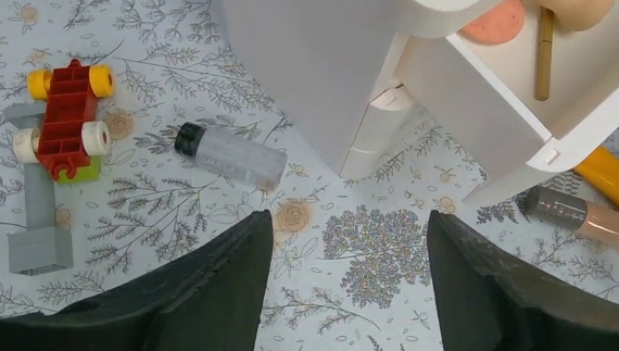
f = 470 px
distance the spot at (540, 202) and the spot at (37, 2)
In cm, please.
50.5 cm

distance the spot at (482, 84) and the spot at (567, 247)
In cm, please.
28.6 cm

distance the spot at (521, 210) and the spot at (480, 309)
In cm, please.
37.9 cm

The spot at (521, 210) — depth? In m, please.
0.426 m

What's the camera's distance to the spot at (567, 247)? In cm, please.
41.9 cm

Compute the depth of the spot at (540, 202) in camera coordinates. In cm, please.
40.0 cm

